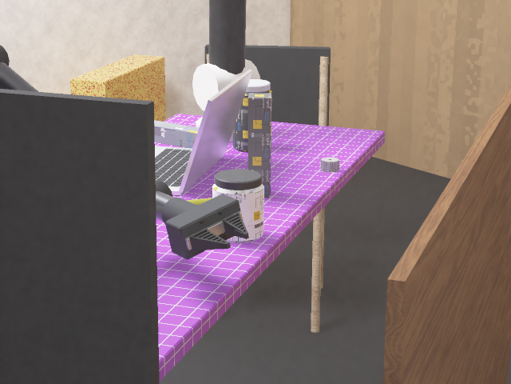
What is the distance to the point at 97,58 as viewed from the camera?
17.389ft

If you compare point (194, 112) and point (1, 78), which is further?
point (194, 112)

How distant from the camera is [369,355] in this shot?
3491mm

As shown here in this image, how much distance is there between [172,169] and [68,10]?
304.4 cm

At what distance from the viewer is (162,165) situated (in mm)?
2300

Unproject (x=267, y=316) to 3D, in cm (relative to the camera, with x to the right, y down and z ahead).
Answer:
(3.8, 41.1, 377.7)

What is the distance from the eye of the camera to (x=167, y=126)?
250.9cm

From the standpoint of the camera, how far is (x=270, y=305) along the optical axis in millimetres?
3869

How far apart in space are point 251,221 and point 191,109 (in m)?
3.888

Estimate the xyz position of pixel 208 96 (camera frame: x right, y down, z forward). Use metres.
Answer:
(-0.103, -0.211, 2.520)

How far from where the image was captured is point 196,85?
255.7cm

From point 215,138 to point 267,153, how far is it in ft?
0.563

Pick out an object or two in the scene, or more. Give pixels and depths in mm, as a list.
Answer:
- box (260, 137): 2099 mm

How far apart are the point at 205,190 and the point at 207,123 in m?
0.139

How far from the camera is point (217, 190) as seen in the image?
6.150 ft

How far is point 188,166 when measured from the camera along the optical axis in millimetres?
2118

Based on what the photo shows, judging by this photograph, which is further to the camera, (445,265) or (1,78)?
(1,78)

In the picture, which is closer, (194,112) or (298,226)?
(298,226)
